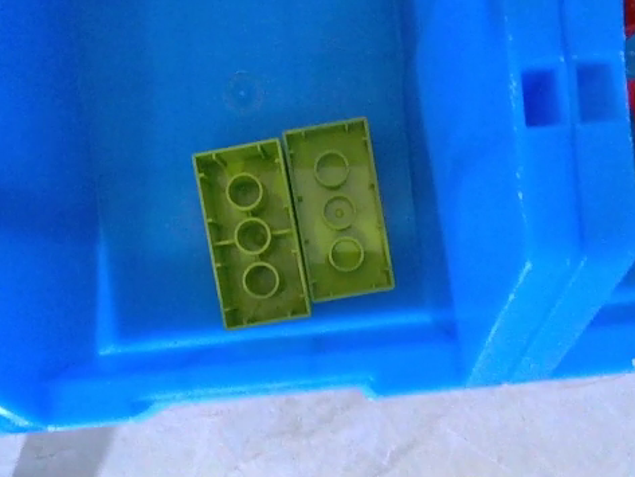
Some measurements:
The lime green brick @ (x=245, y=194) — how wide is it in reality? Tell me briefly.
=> The lime green brick @ (x=245, y=194): about 3.2 cm.
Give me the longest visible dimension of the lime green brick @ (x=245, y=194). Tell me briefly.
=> It comes to about 6.4 cm.
